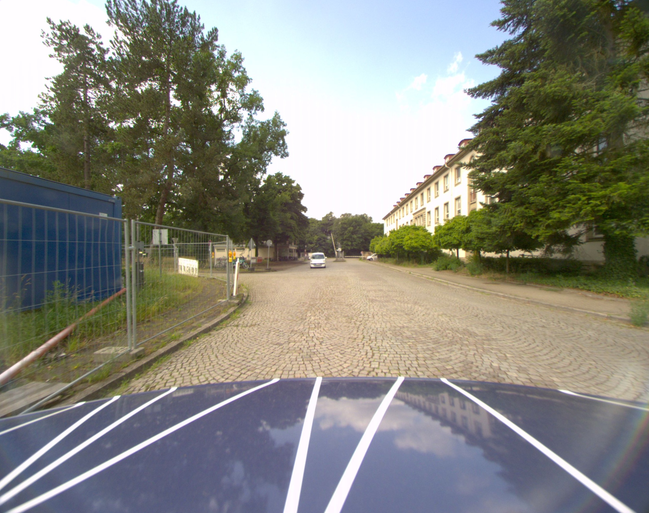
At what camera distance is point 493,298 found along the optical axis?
31.5ft

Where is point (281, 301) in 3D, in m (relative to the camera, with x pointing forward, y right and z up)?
(8.46, -1.51, -1.58)

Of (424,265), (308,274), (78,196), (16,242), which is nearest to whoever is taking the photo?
(16,242)

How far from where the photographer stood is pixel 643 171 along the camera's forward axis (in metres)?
7.26

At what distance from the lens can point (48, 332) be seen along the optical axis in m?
3.92

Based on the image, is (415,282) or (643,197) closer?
(643,197)

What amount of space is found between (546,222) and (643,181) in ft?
7.36

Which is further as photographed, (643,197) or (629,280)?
(629,280)

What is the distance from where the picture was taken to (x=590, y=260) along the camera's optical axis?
12833 millimetres

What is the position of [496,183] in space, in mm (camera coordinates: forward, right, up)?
(10020, 6987, 2974)

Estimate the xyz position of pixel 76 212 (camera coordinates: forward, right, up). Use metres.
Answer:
(5.55, -5.81, 1.01)

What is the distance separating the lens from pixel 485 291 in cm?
1084

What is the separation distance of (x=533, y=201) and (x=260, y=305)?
10038 millimetres

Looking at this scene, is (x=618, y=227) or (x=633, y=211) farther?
(x=618, y=227)

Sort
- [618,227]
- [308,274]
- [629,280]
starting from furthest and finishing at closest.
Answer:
[308,274] > [629,280] > [618,227]

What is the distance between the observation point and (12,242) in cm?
442

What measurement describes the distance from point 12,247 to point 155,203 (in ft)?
84.7

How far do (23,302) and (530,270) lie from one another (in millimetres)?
20918

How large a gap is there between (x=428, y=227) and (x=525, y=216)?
2895cm

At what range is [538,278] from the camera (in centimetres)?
1200

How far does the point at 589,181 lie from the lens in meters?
7.36

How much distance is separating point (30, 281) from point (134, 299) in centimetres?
216

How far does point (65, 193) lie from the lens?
5344 millimetres
